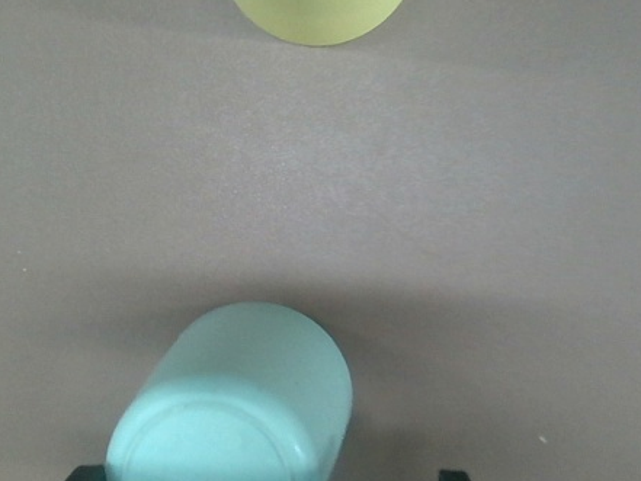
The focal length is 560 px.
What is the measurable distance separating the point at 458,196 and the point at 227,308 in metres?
0.097

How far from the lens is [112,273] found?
22.0 centimetres

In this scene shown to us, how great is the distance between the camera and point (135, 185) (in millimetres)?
220

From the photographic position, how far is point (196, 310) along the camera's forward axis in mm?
220

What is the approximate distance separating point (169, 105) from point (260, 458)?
14.4 cm

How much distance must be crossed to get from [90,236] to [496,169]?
0.159m

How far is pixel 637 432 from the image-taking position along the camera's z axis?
0.214 m

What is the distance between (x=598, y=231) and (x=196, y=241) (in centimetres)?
15.4

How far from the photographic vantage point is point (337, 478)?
0.716ft

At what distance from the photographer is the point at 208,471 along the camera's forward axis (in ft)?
0.431

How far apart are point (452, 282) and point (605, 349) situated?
0.064 metres

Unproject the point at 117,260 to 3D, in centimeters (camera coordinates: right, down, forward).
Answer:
(-8.0, 0.8, 22.0)

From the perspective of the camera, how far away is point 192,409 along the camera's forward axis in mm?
132

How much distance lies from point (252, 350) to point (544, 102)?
14.4 centimetres

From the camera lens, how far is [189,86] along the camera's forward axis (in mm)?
219

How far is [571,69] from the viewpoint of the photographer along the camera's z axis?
21.5cm

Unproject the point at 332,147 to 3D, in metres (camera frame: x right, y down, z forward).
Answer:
(0.004, -0.035, 0.218)

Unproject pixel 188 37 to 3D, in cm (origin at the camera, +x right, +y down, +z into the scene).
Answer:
(-5.1, -7.7, 21.9)
